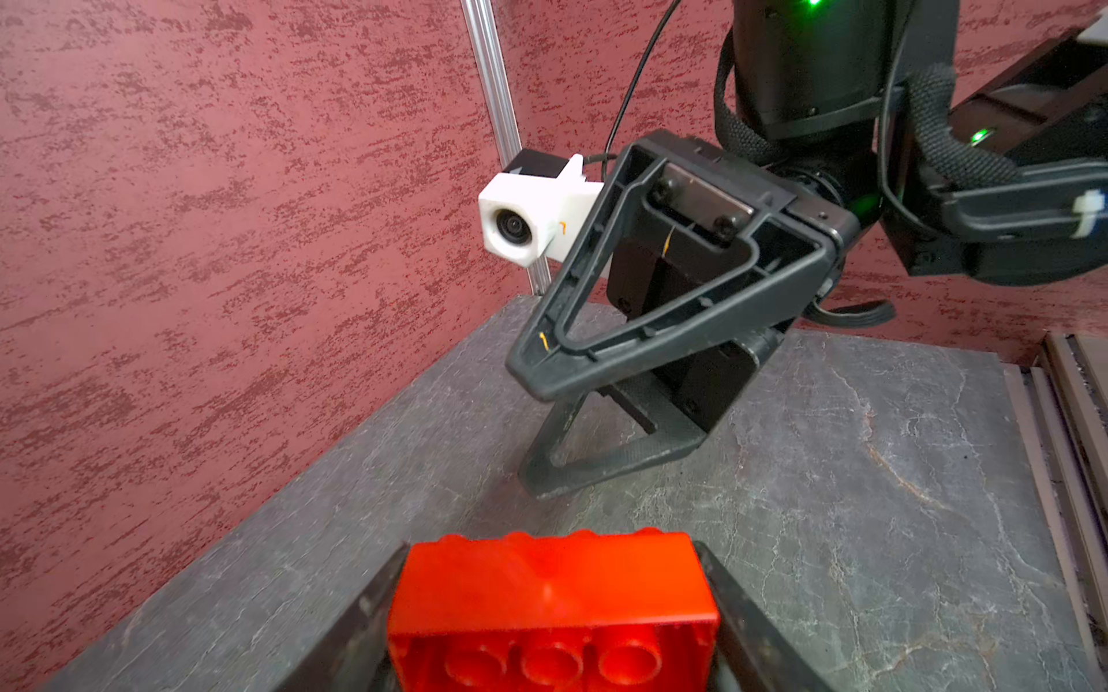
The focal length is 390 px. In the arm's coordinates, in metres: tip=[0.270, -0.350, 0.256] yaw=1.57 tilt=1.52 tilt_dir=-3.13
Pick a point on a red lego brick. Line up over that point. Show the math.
Red lego brick: pixel (551, 593)
Spot straight below the gripper: (550, 563)
Error right in the picture ≈ 0.003 m
Error up in the picture ≈ -0.015 m
Picture right, in the arm's axes = (cos(yaw), sin(yaw)) = (cos(1.57), sin(1.57)) = (0.001, 1.000)
Picture up, in the arm's axes = (-sin(yaw), cos(yaw)) = (-1.000, 0.001)
Move = error right × picture right + error up × picture up = 0.003 × (0.001, 1.000) + (-0.015) × (-1.000, 0.001) = (0.015, 0.003) m
Goal = tip + move = (0.270, -0.350) + (0.015, 0.003) = (0.285, -0.347) m
Distance to move = √(0.015² + 0.003²) = 0.015 m
Lined up before the move (within 0.02 m)? 0.015 < 0.02, so yes
